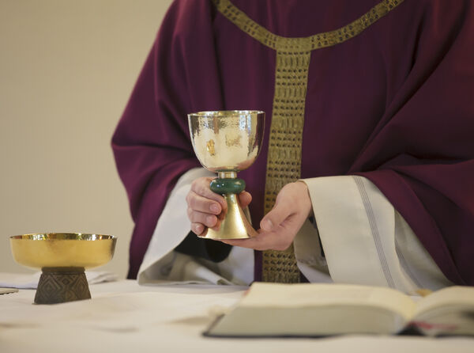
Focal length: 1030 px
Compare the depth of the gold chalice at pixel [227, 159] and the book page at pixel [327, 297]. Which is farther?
the gold chalice
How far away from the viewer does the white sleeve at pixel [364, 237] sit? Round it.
approximately 1.6 m
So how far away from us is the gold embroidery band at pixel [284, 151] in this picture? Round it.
approximately 1.8 m
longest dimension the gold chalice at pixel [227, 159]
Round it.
approximately 0.2 m
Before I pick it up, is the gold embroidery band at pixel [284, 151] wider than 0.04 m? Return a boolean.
true
